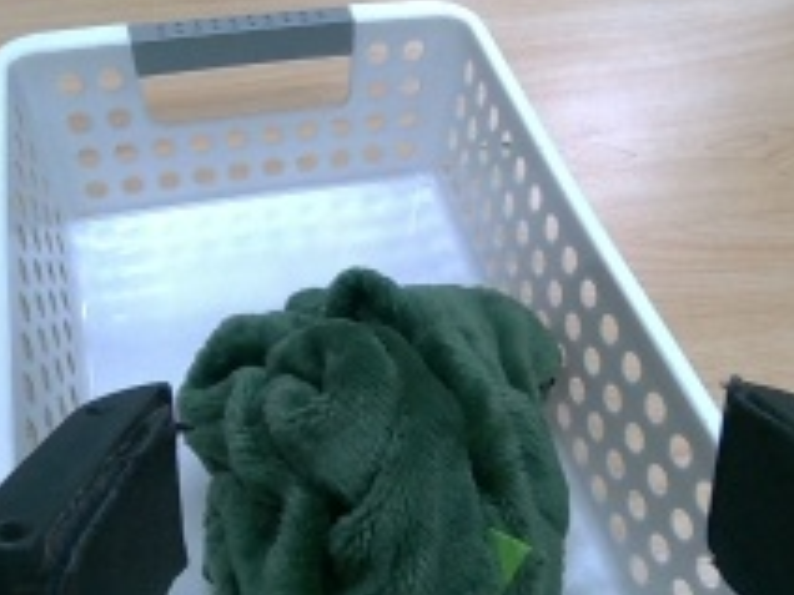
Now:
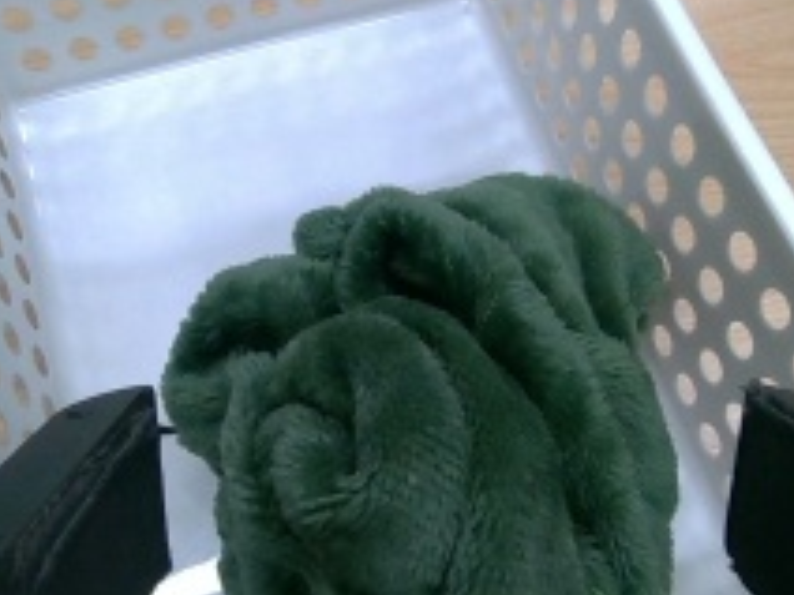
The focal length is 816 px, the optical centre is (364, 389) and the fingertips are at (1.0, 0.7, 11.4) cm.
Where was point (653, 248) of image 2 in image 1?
[553, 339]
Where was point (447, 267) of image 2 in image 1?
[394, 310]
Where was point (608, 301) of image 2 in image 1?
[515, 365]
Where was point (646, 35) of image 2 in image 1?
[544, 187]
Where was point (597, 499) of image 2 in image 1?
[493, 465]
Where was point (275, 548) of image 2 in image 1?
[262, 467]
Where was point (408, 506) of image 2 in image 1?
[356, 416]
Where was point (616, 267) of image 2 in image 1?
[522, 344]
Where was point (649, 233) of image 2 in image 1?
[551, 329]
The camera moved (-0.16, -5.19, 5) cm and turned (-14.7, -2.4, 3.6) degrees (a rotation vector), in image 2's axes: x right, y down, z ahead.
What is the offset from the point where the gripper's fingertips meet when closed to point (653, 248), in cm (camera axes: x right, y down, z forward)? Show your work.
Same point in image 1: (553, 339)
Lens distortion: small
Corrected for the turn = (553, 339) rotated by (14.7, 2.4, -3.6) degrees = (590, 105)
Disparity in y = 105 - 248 = -143 px
Pixels from centre = 105 - 389 = -284 px
Depth = (focal length * move down - pixels from centre * move ahead) / disparity = (816 * (-5.19) - (-284) * 5) / (-143) = (-4235.04 - (-1420)) / (-143) = -2815.04 / (-143) = 19.7 cm
Right of the camera = (x - centre x) * depth / focal length = (653 - 364) * 19.7 / 816 = 7.0 cm
Down from the camera = (y - centre y) * depth / focal length = (248 - 389) * 19.7 / 816 = -3.4 cm
Offset = (right, down, depth) - fingertips = (7.0, -3.4, 19.7) - (1.0, 0.7, 11.4) = (6.0, -4.1, 8.3) cm
If I closed now, would that point be between the fingertips? no
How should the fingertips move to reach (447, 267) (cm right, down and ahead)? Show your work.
Same point in image 1: (394, 310)
Lens distortion: small
Corrected for the turn = (394, 310) rotated by (14.7, 2.4, -3.6) degrees = (419, 85)
Disparity in y = 85 - 267 = -182 px
Pixels from centre = 85 - 389 = -304 px
Depth = (focal length * move down - pixels from centre * move ahead) / disparity = (816 * (-5.19) - (-304) * 5) / (-182) = (-4235.04 - (-1520)) / (-182) = -2715.04 / (-182) = 14.9 cm
Right of the camera = (x - centre x) * depth / focal length = (447 - 364) * 14.9 / 816 = 1.5 cm
Down from the camera = (y - centre y) * depth / focal length = (267 - 389) * 14.9 / 816 = -2.2 cm
Offset = (right, down, depth) - fingertips = (1.5, -2.2, 14.9) - (1.0, 0.7, 11.4) = (0.5, -2.9, 3.5) cm
If I closed now, would that point be between the fingertips? no
